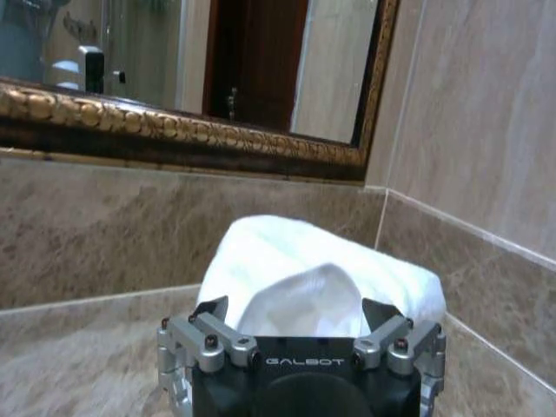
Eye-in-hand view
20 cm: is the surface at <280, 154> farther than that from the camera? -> yes
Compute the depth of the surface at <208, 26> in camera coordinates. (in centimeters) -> approx. 133.6 cm
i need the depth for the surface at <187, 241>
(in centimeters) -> approx. 37.7 cm
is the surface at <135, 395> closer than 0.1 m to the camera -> no
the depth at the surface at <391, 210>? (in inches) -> approx. 22.0 in
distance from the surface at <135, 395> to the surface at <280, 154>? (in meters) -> approx. 0.276 m
